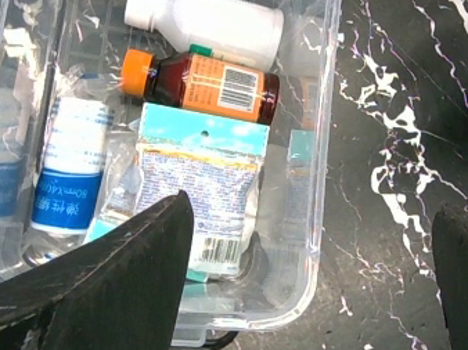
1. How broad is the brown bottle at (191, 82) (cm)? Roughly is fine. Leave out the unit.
3
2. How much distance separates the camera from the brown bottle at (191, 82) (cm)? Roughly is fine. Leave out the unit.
34
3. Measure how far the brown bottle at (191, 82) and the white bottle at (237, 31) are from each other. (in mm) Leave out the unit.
46
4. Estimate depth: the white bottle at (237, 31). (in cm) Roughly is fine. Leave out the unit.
35
